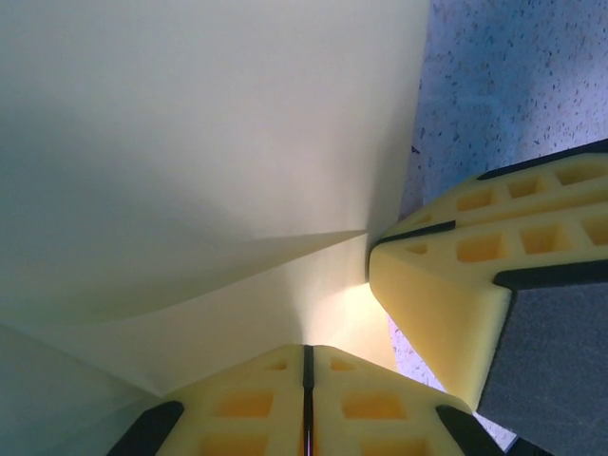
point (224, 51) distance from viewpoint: 6 centimeters
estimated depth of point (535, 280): 6 centimeters
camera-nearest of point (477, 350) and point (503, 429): point (477, 350)
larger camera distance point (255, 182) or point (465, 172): point (465, 172)
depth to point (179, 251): 7 centimeters
